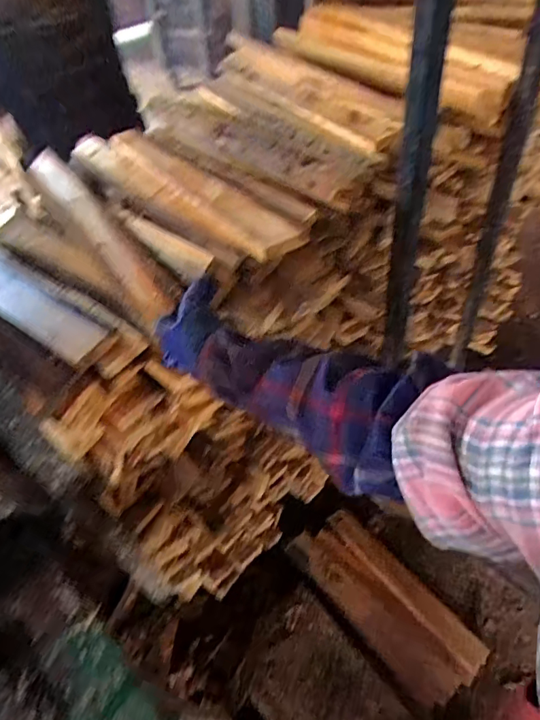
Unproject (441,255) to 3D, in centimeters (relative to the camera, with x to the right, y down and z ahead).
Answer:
(37.1, -22.6, 106.3)

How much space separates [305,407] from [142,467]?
466mm

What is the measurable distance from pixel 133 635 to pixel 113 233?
39.65 inches

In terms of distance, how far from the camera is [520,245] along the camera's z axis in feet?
5.074

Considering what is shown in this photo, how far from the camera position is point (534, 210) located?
4.665 feet

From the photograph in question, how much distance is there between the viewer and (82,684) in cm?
54.2

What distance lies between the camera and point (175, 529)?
0.993 metres

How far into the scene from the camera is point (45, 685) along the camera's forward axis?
0.542 meters

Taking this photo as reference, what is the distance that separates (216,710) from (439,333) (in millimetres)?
1219

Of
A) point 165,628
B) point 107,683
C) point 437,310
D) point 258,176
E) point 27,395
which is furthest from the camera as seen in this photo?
point 437,310

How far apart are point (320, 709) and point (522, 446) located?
1222 mm

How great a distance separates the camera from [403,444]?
1.131 feet

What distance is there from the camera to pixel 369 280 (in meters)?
0.947

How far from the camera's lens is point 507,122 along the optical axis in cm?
86.6

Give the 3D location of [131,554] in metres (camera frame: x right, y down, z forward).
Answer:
(-0.293, 0.412, 1.037)

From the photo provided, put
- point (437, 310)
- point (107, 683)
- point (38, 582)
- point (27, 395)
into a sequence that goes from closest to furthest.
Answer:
point (107, 683)
point (27, 395)
point (38, 582)
point (437, 310)

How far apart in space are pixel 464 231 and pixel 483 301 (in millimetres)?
401

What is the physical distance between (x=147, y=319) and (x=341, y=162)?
0.417 metres

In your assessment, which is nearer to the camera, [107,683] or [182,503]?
[107,683]

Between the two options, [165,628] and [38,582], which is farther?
[165,628]

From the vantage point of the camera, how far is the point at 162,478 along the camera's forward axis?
86.8 centimetres

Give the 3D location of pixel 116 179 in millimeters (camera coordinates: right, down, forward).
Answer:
(-284, -334, 908)

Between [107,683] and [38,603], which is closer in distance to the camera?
[107,683]
